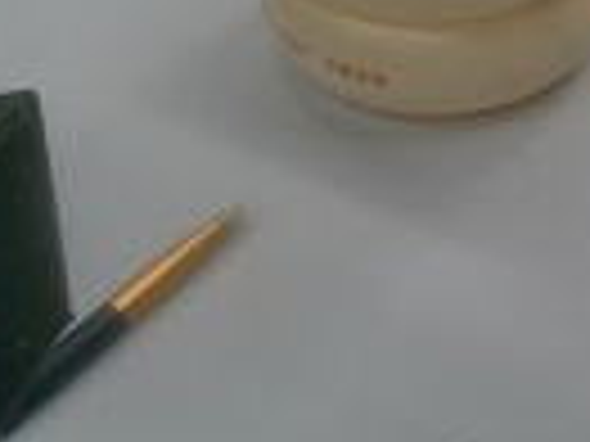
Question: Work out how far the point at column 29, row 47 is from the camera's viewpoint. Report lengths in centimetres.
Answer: It's roughly 31.8 centimetres from the lens.

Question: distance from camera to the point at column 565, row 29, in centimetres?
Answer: I'd say 25.1 centimetres.

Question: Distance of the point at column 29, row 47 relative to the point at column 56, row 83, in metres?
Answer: The distance is about 0.023 metres.

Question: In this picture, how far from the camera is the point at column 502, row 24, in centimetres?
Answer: 24.3 centimetres, roughly.

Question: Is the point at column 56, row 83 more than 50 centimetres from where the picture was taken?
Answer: No

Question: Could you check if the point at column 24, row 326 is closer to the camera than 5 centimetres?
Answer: No

